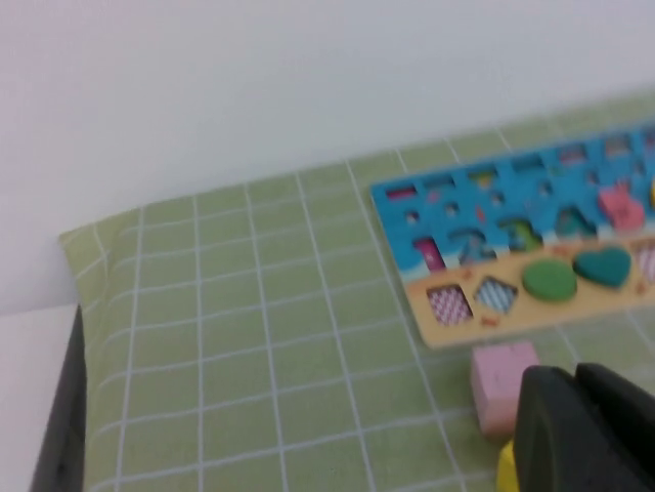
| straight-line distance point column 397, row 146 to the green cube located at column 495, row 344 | Not found |
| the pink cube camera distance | 35.7 centimetres |
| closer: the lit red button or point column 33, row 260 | Not in frame |
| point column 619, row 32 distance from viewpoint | 58.0 centimetres |
